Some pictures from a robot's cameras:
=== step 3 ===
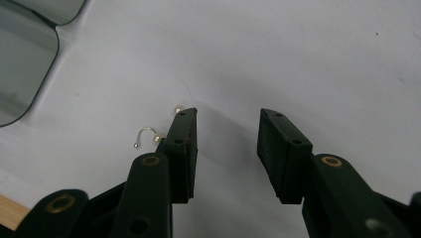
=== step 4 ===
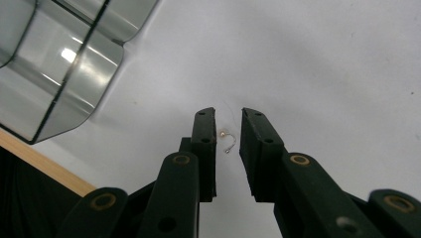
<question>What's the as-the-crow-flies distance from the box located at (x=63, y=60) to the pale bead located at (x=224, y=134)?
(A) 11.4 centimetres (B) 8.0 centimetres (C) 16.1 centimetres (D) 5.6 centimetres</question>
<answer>A</answer>
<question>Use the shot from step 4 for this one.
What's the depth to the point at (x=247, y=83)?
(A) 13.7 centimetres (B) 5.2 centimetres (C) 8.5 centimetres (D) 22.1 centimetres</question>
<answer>A</answer>
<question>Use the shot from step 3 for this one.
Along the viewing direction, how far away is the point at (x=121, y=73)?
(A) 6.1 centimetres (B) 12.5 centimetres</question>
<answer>B</answer>
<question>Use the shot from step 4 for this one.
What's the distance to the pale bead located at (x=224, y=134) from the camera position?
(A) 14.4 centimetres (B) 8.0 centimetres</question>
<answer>A</answer>
